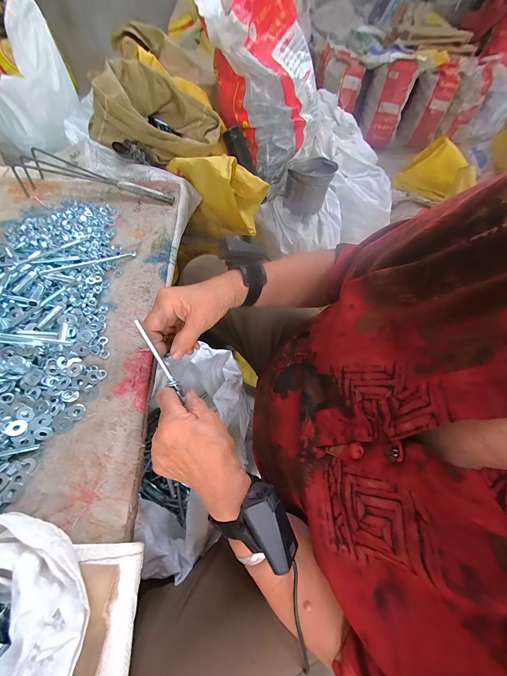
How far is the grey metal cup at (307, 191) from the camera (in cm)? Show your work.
Endpoints: (319, 157), (294, 215)
Actual size ≈ 20.5 cm
Size in pixels = √((319 − 294)² + (215 − 157)²) = 63 px
Focal length ≈ 250 px
Depth = focal length × actual size / size in pixels = 250 × 20.5 / 63 = 81.3 cm
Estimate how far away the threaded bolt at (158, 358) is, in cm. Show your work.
Endpoints: (134, 323), (185, 402)
Actual size ≈ 11.1 cm
Size in pixels = √((185 − 134)² + (402 − 323)²) = 94 px
Depth = focal length × actual size / size in pixels = 250 × 11.1 / 94 = 29.5 cm
